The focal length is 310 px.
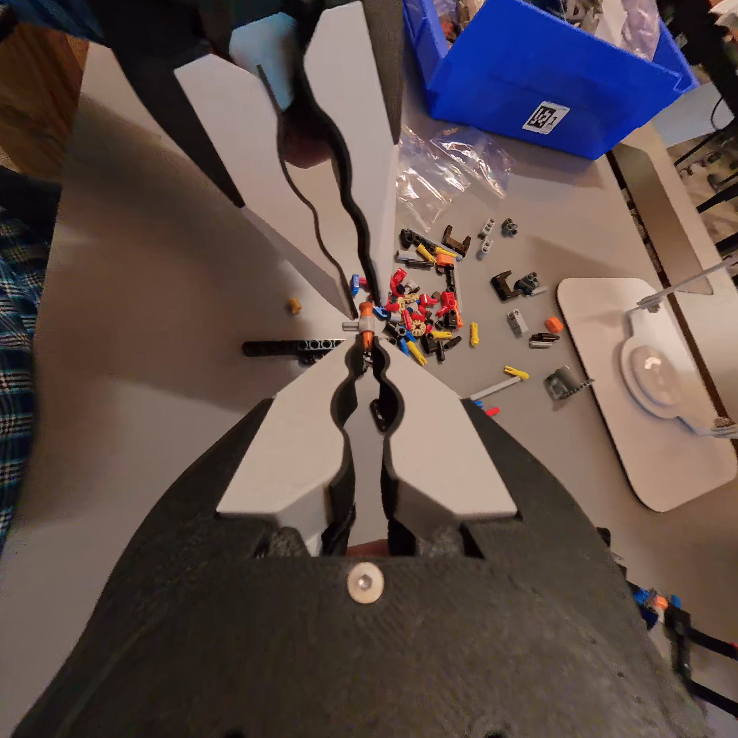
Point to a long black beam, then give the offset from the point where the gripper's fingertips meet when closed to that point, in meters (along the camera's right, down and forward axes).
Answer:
(291, 345), offset (-0.050, 0.000, 0.046)

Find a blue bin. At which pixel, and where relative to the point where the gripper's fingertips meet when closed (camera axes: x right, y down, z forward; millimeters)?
[539, 80], offset (167, -268, 151)

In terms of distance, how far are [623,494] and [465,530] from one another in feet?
0.941

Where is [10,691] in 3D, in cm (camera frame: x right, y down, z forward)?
(-14.2, 12.8, 12.3)

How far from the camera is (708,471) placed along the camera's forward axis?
11.68 inches

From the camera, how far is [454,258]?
0.276m

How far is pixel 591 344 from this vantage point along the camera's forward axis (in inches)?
11.78

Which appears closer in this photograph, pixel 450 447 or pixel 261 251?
pixel 450 447

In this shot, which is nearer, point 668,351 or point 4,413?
point 4,413

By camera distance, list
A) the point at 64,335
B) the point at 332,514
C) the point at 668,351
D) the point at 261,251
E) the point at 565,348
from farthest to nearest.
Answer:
the point at 668,351
the point at 565,348
the point at 261,251
the point at 64,335
the point at 332,514

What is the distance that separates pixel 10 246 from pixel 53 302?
9.4cm

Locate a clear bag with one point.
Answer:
(443, 172)

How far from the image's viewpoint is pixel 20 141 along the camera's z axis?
0.529 metres

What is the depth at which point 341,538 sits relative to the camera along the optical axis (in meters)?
0.178

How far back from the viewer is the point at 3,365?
13.8cm

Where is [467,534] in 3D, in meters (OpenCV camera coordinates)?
(0.019, 0.032, 0.060)

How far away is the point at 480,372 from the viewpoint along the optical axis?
0.250 metres

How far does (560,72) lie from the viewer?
0.978 ft

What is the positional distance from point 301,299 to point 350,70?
0.130m

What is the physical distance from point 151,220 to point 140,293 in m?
0.054
